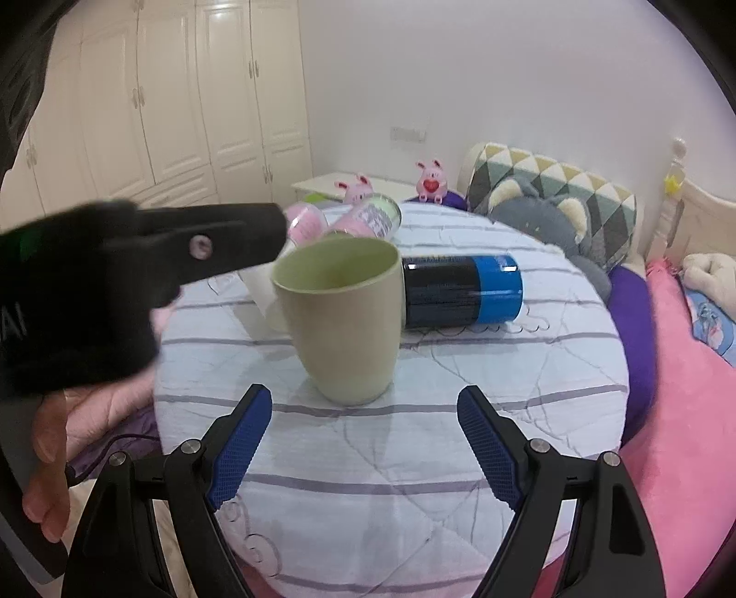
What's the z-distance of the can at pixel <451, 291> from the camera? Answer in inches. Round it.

9 inches.

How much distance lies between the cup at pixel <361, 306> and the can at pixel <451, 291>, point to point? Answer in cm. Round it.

11 centimetres.

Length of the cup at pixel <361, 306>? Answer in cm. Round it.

12 centimetres.

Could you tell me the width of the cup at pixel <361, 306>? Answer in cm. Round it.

7 centimetres.

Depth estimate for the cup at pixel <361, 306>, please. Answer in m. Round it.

0.14 metres.

